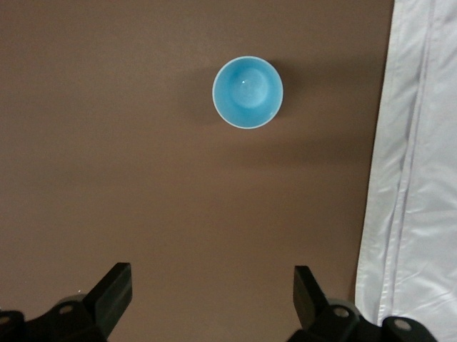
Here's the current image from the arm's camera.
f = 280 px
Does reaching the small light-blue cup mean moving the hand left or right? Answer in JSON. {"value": "right"}
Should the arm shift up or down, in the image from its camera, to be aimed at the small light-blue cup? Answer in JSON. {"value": "up"}
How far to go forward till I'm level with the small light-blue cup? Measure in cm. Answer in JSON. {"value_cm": 21.0}
